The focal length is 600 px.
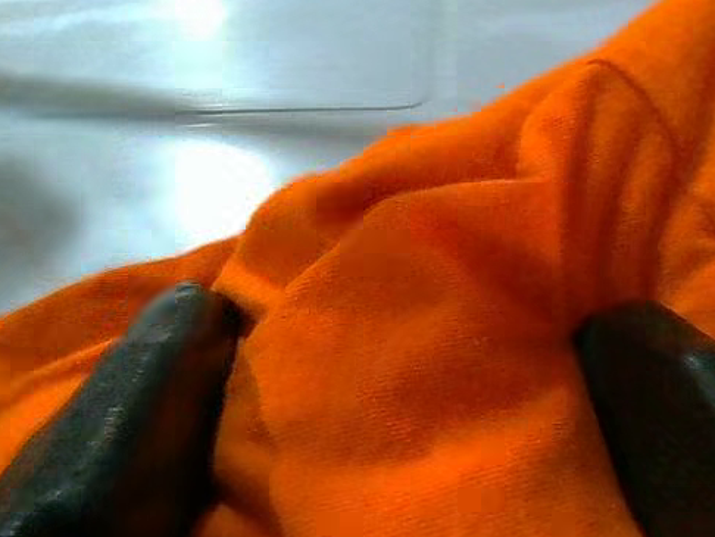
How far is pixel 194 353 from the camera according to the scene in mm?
77

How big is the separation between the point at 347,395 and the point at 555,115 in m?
0.06

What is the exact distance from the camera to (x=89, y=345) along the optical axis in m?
0.11

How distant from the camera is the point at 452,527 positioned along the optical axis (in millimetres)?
64

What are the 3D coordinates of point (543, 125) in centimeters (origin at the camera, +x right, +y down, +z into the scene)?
(2.9, -2.3, 9.7)

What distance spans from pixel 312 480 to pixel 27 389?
0.196 ft

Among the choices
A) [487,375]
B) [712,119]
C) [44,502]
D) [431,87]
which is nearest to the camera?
[44,502]

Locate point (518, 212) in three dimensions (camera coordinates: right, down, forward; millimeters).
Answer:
(23, -8, 88)

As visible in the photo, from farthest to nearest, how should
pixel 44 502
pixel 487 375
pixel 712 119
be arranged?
1. pixel 712 119
2. pixel 487 375
3. pixel 44 502

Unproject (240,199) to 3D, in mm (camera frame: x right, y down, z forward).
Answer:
(-28, -16, 144)

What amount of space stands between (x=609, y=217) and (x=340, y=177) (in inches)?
1.71

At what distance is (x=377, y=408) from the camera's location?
72mm

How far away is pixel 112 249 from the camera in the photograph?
0.442ft

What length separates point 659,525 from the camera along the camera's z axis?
6.8 cm

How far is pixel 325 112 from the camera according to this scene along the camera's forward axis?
0.519 ft

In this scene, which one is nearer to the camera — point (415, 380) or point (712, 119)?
point (415, 380)

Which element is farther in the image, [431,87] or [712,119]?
[431,87]

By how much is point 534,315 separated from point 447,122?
0.04 m

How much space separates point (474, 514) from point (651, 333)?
0.03m

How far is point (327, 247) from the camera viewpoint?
9.6cm

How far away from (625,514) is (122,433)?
58 millimetres

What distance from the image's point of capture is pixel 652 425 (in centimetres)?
7.1

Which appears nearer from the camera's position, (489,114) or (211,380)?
(211,380)
